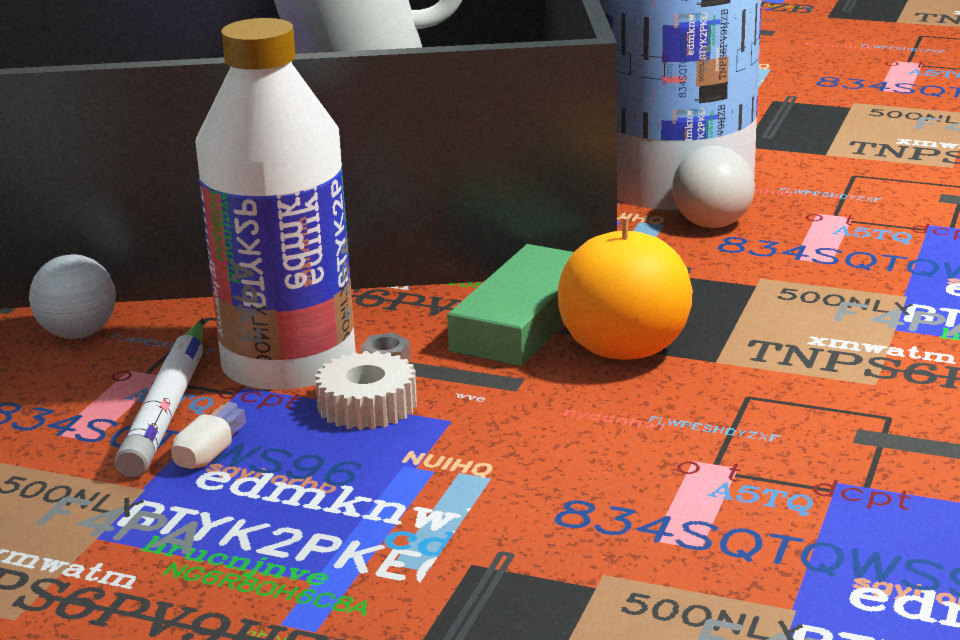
Nearer to camera: the bottle near column 274, row 215, or the spot at column 802, row 633?
(a) the spot at column 802, row 633
(b) the bottle near column 274, row 215
Answer:
(a)
Is the ball near column 713, row 186 nearer than 200 cm to the camera or not?
(a) Yes
(b) No
Answer:
(a)
How far are the gear near column 366, row 390 and the bottle near column 274, row 215 from each other?
(a) 4.1 cm
(b) 17.3 cm
(c) 8.4 cm
Answer:
(c)
Estimate depth: the gear near column 366, row 390.
(a) 18.8 cm
(b) 74.0 cm
(c) 37.3 cm
(d) 146.6 cm
Answer:
(b)
Hey, which is nearer the camera, the spot at column 611, row 148 or the spot at column 284, row 142?
(a) the spot at column 284, row 142
(b) the spot at column 611, row 148
Answer:
(a)
What's the distance to the box near column 511, row 308 from the camera position?
(a) 173.8 cm
(b) 79.3 cm
(c) 380.8 cm
Answer:
(b)
Please determine whether the spot at column 869, row 138 is closer to the camera than the spot at column 386, row 381.
(a) Yes
(b) No
Answer:
(b)
